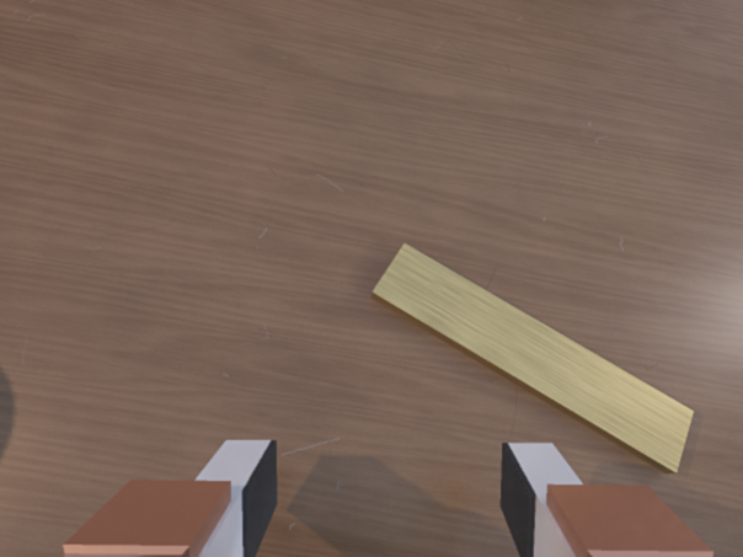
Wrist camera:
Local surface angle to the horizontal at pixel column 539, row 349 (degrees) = 0°
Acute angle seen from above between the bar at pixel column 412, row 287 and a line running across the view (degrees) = 31°
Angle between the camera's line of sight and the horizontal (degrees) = 65°
